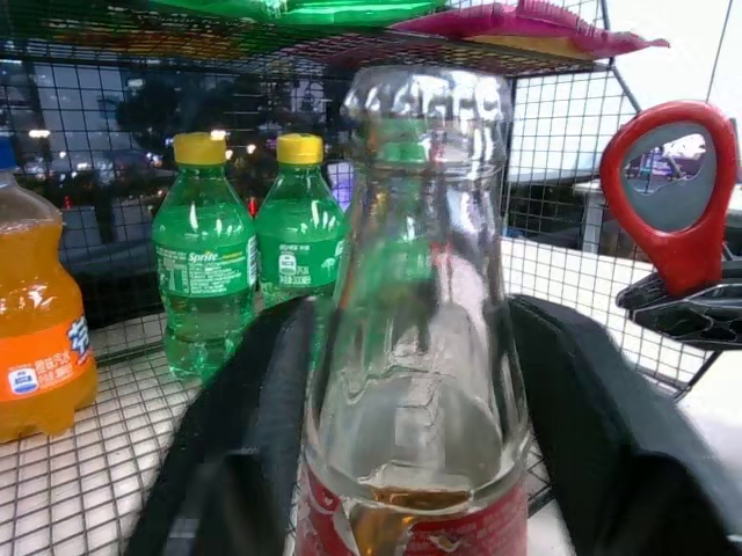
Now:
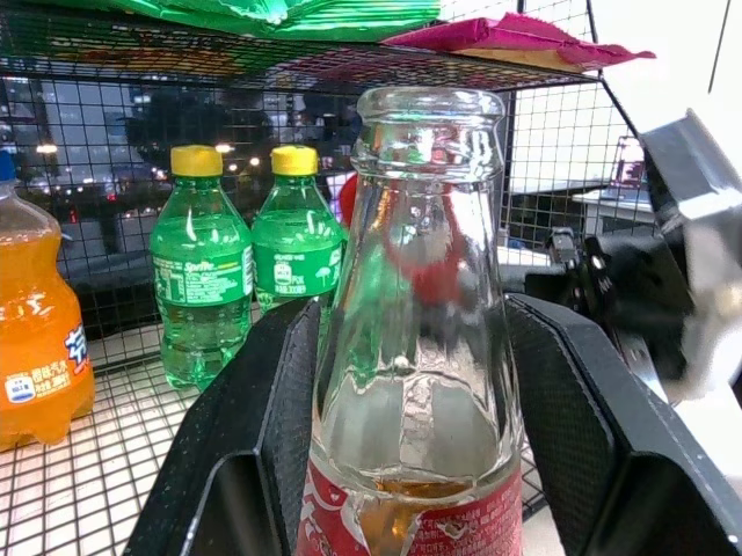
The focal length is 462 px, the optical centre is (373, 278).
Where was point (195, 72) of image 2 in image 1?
[198, 56]
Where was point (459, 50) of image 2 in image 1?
[471, 36]
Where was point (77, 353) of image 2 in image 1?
[79, 344]
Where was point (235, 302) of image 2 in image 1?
[240, 293]
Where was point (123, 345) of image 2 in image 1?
[125, 335]
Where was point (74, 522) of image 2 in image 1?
[80, 515]
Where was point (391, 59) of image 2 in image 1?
[400, 45]
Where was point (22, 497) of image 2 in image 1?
[27, 489]
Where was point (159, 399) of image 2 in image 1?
[162, 389]
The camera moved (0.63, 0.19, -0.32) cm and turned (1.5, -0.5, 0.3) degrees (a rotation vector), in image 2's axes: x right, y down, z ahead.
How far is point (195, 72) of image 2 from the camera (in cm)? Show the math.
In image 1: (198, 56)
Lens distortion: small
With the camera's turn undone = (198, 56) rotated by (-1.5, 0.5, -0.3) degrees = (204, 72)
Disparity in x = 204 - 195 = 9 px, too small to triangulate
Estimated depth ≈ 30.6 cm
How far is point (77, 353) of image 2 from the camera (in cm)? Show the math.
In image 1: (79, 344)
Lens distortion: small
With the camera's turn undone = (79, 344) rotated by (-1.5, 0.5, -0.3) degrees = (84, 358)
Disparity in x = 84 - 77 = 7 px, too small to triangulate
Estimated depth ≈ 26.8 cm
